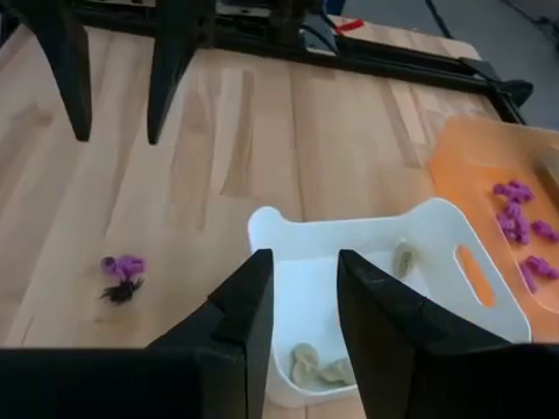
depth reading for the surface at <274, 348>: 30 centimeters.
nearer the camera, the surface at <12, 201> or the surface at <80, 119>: The surface at <80, 119>.
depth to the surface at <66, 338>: 28 centimeters.
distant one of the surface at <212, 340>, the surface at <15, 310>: The surface at <15, 310>.
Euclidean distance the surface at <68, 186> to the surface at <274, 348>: 24 centimeters.
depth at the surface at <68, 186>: 36 centimeters.
